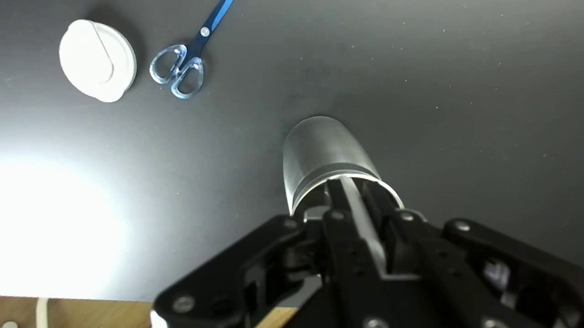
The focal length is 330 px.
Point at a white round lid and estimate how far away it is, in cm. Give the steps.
Location: (96, 51)
Edge pixels: (79, 89), (115, 30)
Span in pixels = sqrt((115 - 79)^2 + (89 - 30)^2) = 69 px
Real span ≈ 8.7 cm
Depth = focal length * real span / span in pixels = 330 * 8.7 / 69 = 41.6 cm
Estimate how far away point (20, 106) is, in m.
0.43
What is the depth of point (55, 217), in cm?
48.3
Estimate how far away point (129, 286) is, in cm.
52.5
